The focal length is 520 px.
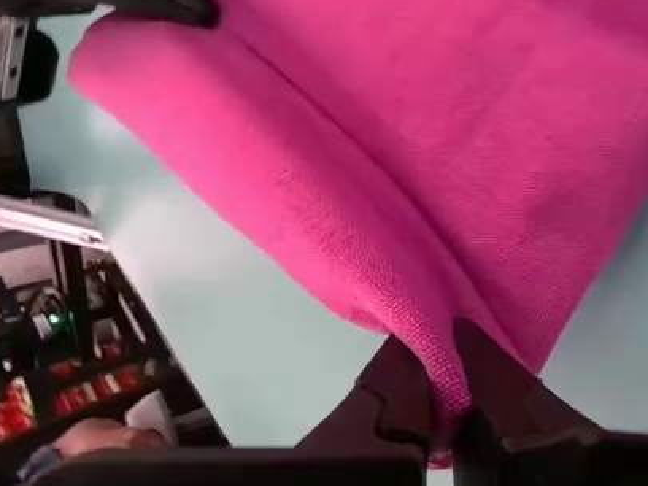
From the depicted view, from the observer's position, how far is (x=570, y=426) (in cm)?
5.9

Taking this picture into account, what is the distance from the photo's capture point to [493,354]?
83 mm

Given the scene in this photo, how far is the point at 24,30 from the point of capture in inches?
10.47

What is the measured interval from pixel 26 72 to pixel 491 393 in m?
0.290

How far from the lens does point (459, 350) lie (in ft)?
0.283

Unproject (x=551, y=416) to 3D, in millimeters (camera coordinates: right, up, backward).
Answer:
(29, -22, -62)

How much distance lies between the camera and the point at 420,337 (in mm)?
91

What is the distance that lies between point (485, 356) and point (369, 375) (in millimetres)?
20

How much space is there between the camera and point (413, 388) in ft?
0.241

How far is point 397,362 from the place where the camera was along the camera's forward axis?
82 millimetres

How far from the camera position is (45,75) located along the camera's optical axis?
0.287m

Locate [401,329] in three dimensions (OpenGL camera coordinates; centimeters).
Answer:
(1.4, -1.6, -9.3)

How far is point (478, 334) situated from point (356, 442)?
0.143ft

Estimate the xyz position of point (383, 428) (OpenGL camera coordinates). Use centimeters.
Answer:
(0.7, -2.2, -6.1)

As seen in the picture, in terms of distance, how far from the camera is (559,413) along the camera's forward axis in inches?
2.45
